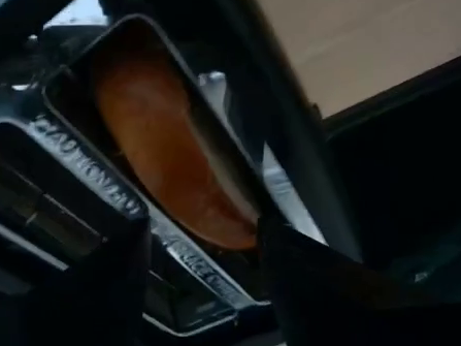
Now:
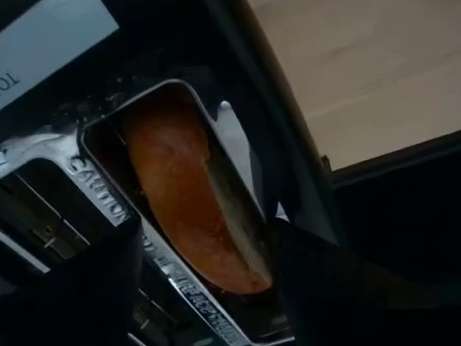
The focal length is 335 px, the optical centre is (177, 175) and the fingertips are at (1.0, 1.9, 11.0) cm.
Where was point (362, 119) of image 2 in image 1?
[351, 58]
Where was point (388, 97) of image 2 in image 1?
[375, 31]
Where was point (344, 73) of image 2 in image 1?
[328, 9]
